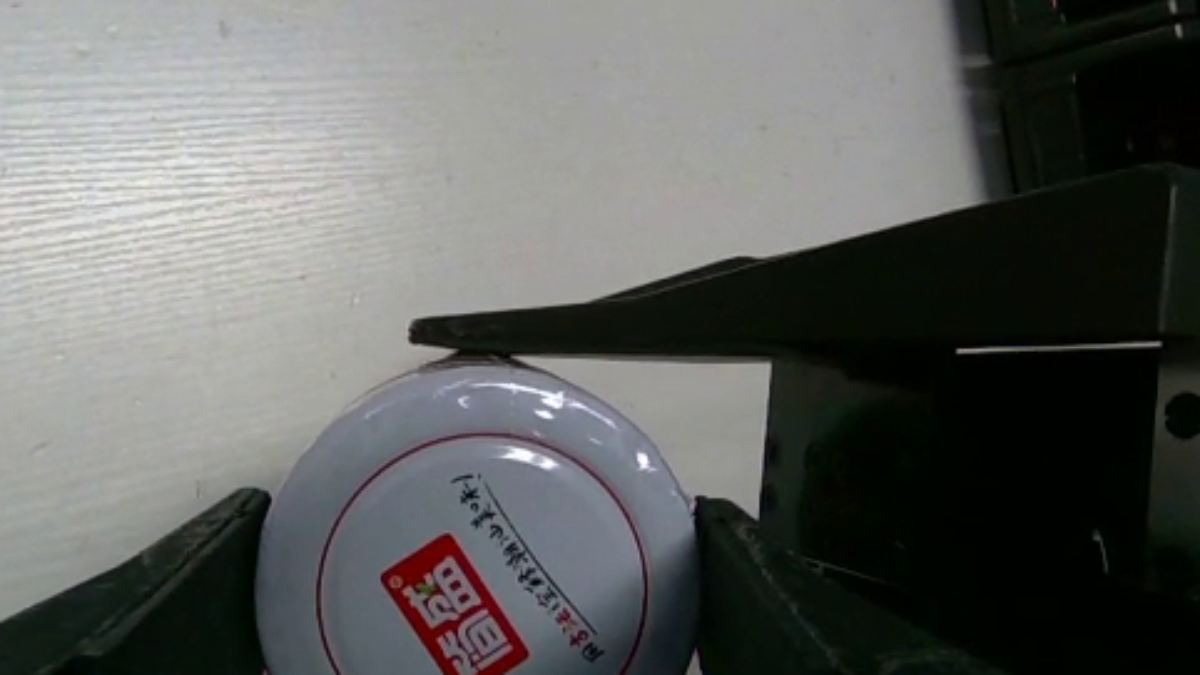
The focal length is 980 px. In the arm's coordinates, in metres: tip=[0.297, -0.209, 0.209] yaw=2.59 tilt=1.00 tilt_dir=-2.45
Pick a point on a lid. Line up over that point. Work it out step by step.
Lid: pixel (489, 549)
Spot straight below the gripper: (486, 517)
Error right in the picture ≈ -0.009 m
Error up in the picture ≈ -0.003 m
Picture right, in the arm's axes = (cos(yaw), sin(yaw)) = (cos(2.59), sin(2.59)) = (-0.852, 0.524)
Picture up, in the arm's axes = (-sin(yaw), cos(yaw)) = (-0.524, -0.852)
Move = error right × picture right + error up × picture up = -0.009 × (-0.852, 0.524) + (-0.003) × (-0.524, -0.852) = (0.009, -0.002) m
New position = tip + move = (0.297, -0.209) + (0.009, -0.002) = (0.306, -0.211) m
Distance to move = √(0.009² + (-0.002)²) = 0.009 m
Lined up before the move (within 0.02 m)? 0.009 < 0.02, so yes
